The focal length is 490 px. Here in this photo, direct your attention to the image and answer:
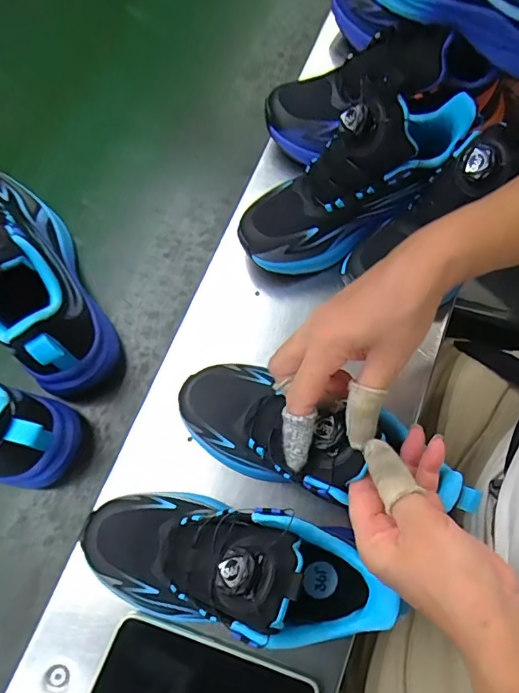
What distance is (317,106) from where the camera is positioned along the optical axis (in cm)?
49.4

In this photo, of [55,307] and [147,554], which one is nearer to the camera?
[147,554]

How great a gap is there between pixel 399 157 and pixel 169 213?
25.2 centimetres

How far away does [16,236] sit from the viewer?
1.393 ft

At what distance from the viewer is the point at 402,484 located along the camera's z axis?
26.7 centimetres

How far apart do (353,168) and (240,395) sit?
20.8 centimetres

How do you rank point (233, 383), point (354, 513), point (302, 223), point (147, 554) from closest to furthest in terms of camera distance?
point (354, 513) < point (147, 554) < point (233, 383) < point (302, 223)

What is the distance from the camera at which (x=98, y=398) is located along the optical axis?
0.49 metres

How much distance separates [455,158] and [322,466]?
28.9 cm

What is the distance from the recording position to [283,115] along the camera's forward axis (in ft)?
1.64

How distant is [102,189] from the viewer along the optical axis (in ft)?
1.86

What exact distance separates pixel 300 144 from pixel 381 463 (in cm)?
34.8

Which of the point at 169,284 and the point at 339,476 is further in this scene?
the point at 169,284

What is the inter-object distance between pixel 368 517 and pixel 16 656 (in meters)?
0.31

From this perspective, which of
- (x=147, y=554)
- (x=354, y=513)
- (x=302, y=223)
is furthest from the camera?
(x=302, y=223)

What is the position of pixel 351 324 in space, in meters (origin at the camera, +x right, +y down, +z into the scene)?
(0.057, -0.011, 0.290)

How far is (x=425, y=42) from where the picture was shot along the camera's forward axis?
42.6 centimetres

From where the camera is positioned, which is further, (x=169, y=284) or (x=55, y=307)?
(x=169, y=284)

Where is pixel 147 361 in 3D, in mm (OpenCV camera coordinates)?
(-101, 18, 491)

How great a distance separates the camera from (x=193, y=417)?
39.6 cm

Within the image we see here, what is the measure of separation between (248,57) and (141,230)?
27.9cm

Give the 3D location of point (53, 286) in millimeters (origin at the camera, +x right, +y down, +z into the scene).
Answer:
(-158, -44, 426)

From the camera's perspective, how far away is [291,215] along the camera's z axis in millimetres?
450
